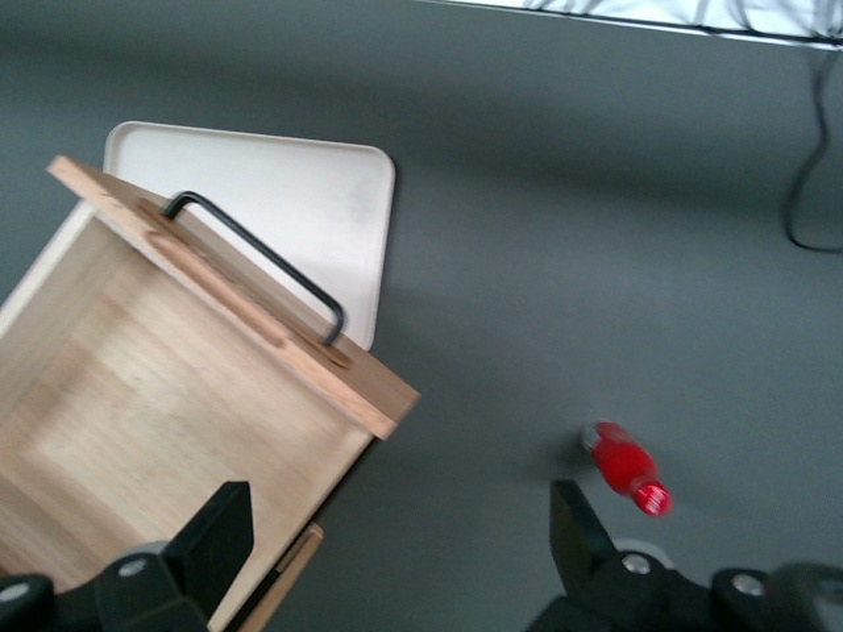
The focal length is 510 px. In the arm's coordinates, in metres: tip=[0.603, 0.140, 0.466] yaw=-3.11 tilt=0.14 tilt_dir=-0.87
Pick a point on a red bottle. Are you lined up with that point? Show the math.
Red bottle: pixel (627, 468)
Going straight down, the gripper lands at: (456, 351)
Offset right in the picture ≈ 0.166 m
Offset up in the picture ≈ -0.101 m
Picture right, in the arm's axes = (cos(yaw), sin(yaw)) = (cos(-3.11), sin(-3.11)) = (-1.000, -0.032)
Picture up, in the arm's axes = (-sin(yaw), cos(yaw)) = (0.032, -1.000)
Move = offset right * picture right + offset up * picture up = 0.166 * (-1.000, -0.032) + (-0.101) * (0.032, -1.000) = (-0.169, 0.096) m
New position = tip + move = (0.603, 0.140) + (-0.169, 0.096) = (0.434, 0.236) m
Distance to move = sqrt((-0.169)^2 + 0.096^2) = 0.194 m
Lined up (within 0.02 m)? 0.194 >= 0.02, so no
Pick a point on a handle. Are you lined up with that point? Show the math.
Handle: pixel (182, 198)
Going straight down, the gripper lands at: (456, 351)
Offset right in the picture ≈ -0.194 m
Offset up in the picture ≈ 0.141 m
Picture right, in the arm's axes = (cos(yaw), sin(yaw)) = (cos(-3.11), sin(-3.11)) = (-1.000, -0.032)
Picture up, in the arm's axes = (-sin(yaw), cos(yaw)) = (0.032, -1.000)
Move = offset right * picture right + offset up * picture up = -0.194 * (-1.000, -0.032) + 0.141 * (0.032, -1.000) = (0.199, -0.135) m
New position = tip + move = (0.603, 0.140) + (0.199, -0.135) = (0.802, 0.005) m
Distance to move = sqrt(0.199^2 + (-0.135)^2) = 0.240 m
Lined up (within 0.02 m)? 0.240 >= 0.02, so no
